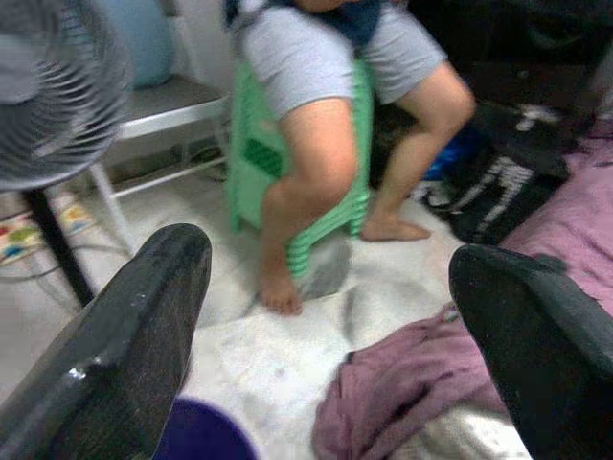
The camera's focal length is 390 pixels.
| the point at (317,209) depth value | 0.730 m |
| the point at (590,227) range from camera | 0.662 m |
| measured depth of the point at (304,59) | 0.696 m |
